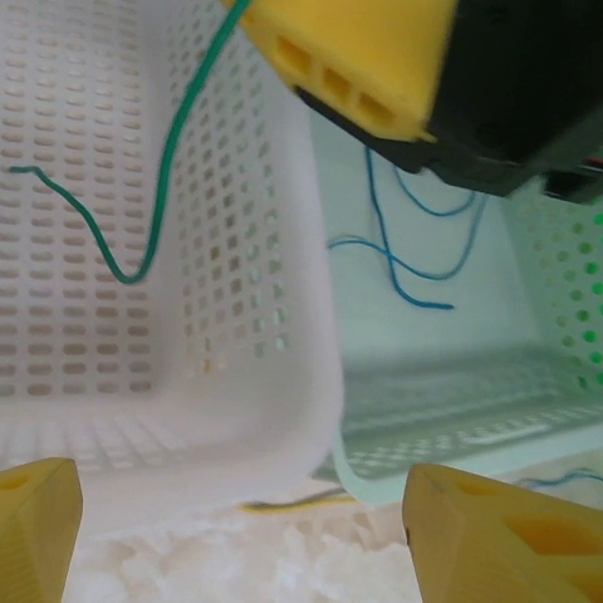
Q1. Test item: indicate whether the white basket located at (0, 352) is located left or right of the gripper. Tell me briefly.
A1. Left, no doubt.

Q2. After a 5.5cm push forward along its pointing axis, is the end effector still shy of the white basket located at (0, 352)? Reply YES or NO.
A2. YES

